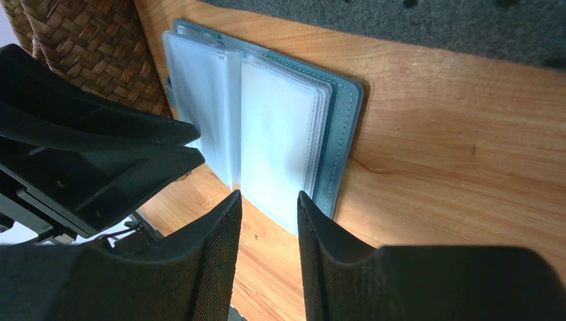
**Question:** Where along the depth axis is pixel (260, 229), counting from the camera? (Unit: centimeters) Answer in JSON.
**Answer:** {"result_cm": 23.4}

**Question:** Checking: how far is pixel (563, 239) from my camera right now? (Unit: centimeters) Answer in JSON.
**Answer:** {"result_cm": 8.8}

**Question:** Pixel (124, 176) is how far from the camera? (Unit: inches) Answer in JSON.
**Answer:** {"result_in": 6.9}

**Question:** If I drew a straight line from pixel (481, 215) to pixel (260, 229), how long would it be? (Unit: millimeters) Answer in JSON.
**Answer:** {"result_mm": 163}

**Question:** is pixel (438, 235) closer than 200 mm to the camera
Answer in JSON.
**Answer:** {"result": true}

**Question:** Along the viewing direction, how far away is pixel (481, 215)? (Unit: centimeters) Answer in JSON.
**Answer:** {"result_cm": 10.3}

